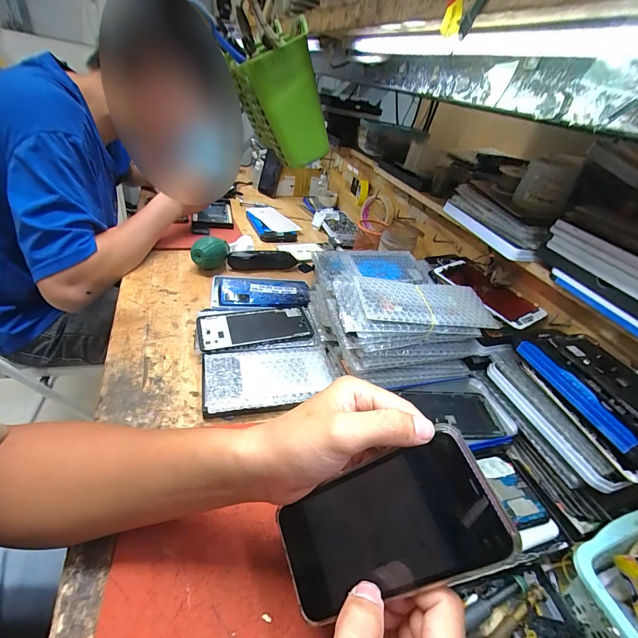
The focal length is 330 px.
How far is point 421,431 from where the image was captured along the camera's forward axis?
0.663 ft

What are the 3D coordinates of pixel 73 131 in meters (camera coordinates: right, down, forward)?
(-0.362, -0.277, 0.479)

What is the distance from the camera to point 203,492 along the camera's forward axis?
0.227m

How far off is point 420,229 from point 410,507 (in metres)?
0.581

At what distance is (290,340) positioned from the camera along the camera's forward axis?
46.8 centimetres

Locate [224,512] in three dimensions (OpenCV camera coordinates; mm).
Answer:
(-87, 180, 302)

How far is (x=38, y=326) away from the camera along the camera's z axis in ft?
2.057

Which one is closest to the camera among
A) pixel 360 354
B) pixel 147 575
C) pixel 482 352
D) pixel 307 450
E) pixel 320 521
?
pixel 307 450

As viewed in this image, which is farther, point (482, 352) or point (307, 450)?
point (482, 352)

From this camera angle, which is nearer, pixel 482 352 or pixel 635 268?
pixel 635 268

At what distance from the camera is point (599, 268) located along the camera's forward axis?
314 mm

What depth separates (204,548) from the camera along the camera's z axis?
275mm

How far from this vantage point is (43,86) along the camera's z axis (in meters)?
0.461

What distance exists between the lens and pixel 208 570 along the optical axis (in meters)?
0.264

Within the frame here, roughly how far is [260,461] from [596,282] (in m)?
0.355

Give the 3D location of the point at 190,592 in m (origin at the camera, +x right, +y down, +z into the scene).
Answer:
(-0.099, 0.211, 0.251)

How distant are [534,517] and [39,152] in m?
0.754

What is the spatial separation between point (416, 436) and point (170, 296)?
18.42 inches

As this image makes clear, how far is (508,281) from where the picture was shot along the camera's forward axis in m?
0.492

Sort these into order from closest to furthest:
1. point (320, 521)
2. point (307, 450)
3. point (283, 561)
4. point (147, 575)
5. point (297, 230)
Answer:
point (307, 450), point (320, 521), point (147, 575), point (283, 561), point (297, 230)

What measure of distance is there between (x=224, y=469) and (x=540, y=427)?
34.9cm

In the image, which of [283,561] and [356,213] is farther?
[356,213]

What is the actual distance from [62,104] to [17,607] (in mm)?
639
